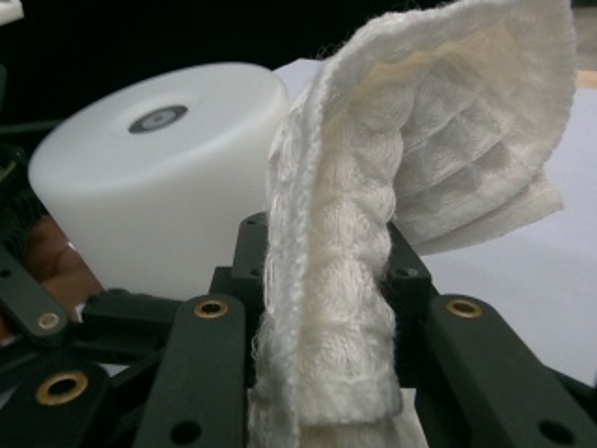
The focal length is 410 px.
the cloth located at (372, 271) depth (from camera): 79 mm
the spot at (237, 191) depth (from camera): 139 mm
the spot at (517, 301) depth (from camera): 207 mm
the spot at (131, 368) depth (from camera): 66 mm
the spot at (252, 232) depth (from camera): 96 mm
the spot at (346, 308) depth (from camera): 72 mm
